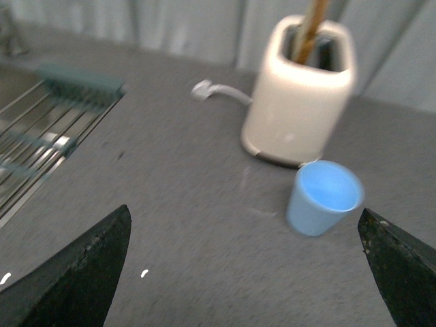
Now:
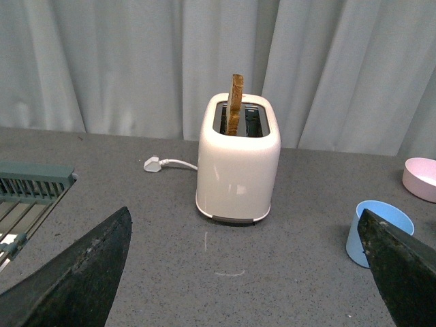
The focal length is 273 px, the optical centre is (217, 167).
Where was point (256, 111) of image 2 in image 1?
[332, 41]
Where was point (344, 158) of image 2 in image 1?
[415, 115]
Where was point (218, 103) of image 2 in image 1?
[288, 26]
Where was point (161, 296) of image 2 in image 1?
[198, 219]
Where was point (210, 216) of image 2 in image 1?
[258, 151]
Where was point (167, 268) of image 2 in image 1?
[206, 194]
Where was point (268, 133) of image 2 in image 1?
[344, 68]
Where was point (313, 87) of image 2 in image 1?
[405, 22]
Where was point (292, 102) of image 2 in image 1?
[372, 39]
